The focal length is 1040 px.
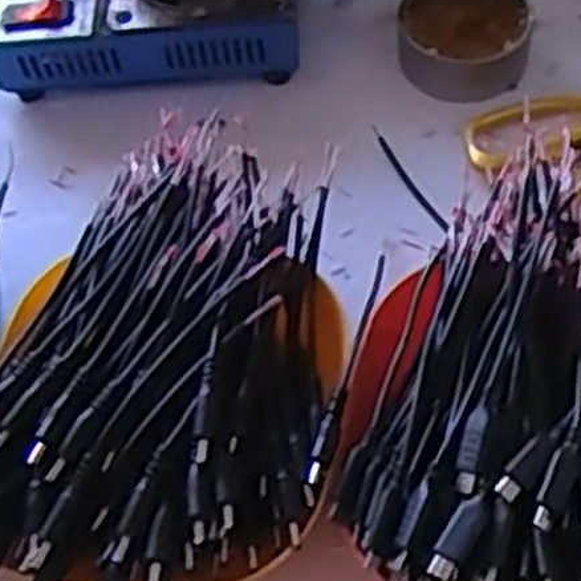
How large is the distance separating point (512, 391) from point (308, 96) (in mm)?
222

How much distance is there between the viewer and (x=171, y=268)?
395mm

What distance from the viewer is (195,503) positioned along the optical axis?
1.129ft

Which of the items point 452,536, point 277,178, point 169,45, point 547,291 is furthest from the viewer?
point 169,45

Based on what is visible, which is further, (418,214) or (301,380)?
(418,214)

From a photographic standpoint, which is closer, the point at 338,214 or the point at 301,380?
the point at 301,380

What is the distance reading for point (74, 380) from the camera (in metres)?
0.373

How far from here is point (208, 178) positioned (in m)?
0.419

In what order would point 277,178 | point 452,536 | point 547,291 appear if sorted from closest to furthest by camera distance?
point 452,536
point 547,291
point 277,178

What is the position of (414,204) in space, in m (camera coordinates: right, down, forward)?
(0.056, -0.039, 0.469)

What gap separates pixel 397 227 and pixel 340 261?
0.032 m

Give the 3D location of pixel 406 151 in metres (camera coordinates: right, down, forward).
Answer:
(0.054, -0.065, 0.481)

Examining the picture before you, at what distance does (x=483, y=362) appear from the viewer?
365 millimetres

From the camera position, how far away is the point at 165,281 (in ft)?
1.286

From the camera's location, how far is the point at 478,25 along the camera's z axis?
0.514 m

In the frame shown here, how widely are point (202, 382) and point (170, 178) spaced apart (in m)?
0.097

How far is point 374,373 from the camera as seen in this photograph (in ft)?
1.263

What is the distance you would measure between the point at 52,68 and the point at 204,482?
25.1cm

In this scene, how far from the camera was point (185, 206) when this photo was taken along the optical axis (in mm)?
408

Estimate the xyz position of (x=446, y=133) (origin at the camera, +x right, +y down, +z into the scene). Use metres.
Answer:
(0.075, -0.075, 0.492)

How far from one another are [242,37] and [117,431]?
218 mm

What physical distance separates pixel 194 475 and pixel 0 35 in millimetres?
258
